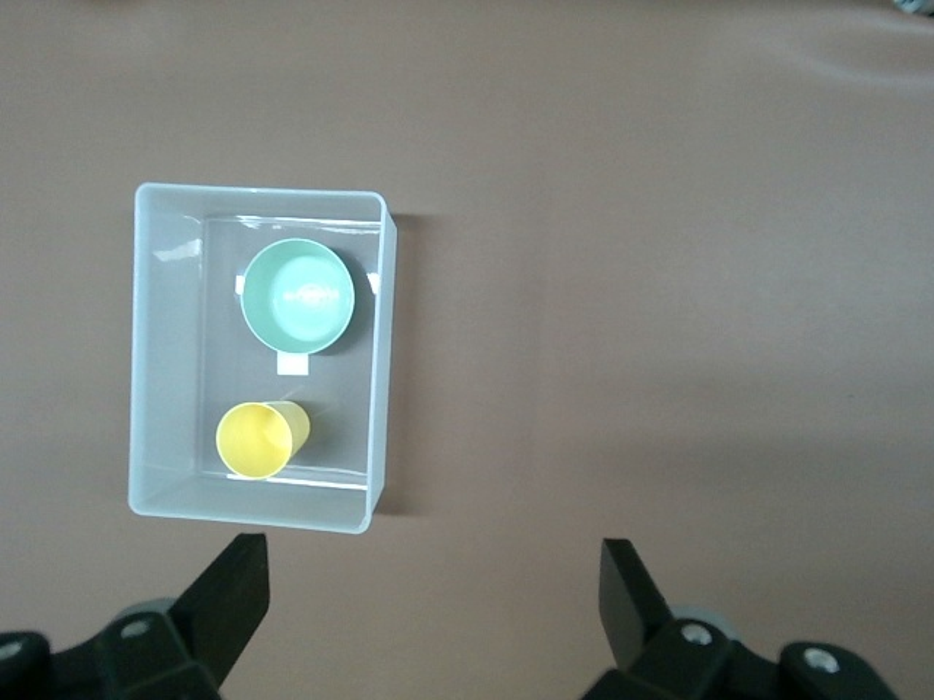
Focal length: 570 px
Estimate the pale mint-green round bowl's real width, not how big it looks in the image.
Around 12 centimetres, I'd say.
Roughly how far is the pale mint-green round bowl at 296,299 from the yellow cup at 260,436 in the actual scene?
Straight line: 15 centimetres.
